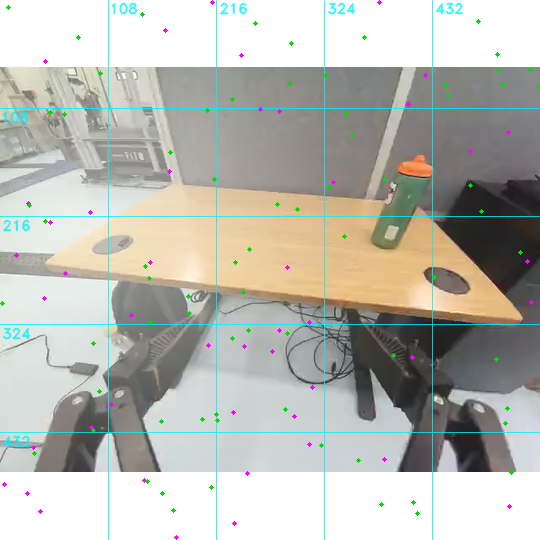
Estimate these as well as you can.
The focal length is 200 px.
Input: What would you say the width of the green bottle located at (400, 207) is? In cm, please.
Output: Probably around 6.6 centimeters.
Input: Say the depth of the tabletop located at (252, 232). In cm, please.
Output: Close to 58.2 centimeters.
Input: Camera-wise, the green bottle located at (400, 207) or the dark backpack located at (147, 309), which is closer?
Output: The green bottle sits closer.
